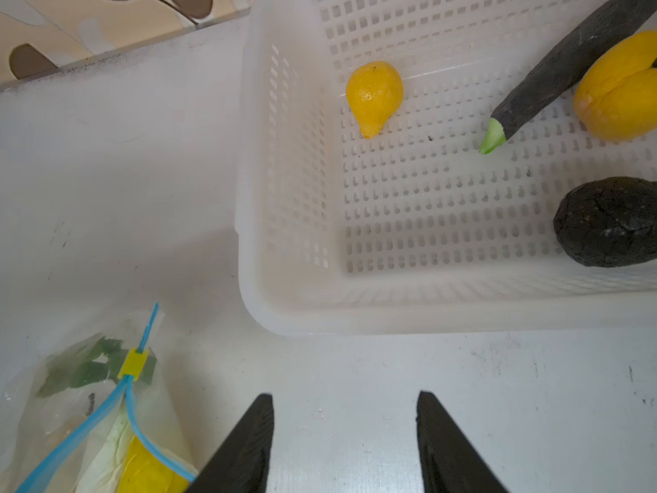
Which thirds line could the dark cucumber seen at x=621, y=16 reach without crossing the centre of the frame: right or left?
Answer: right
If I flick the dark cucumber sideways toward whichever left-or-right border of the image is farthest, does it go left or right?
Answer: left
